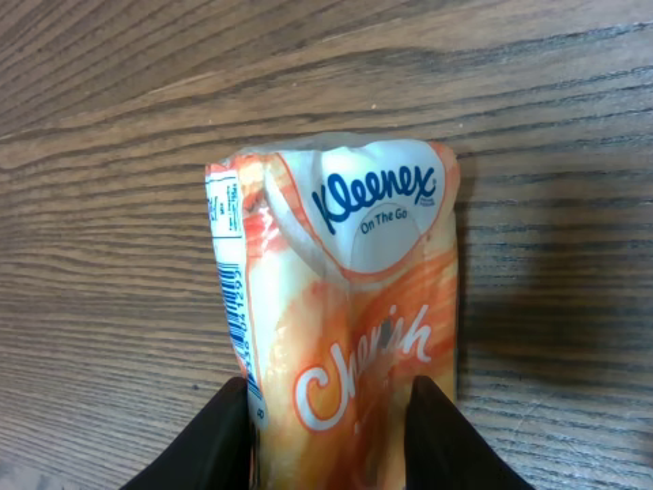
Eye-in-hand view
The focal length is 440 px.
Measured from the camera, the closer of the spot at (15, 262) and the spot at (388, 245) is the spot at (388, 245).
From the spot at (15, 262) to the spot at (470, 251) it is 8.1 in.
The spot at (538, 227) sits 4.1 in from the camera.
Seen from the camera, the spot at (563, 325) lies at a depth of 4.1 in.
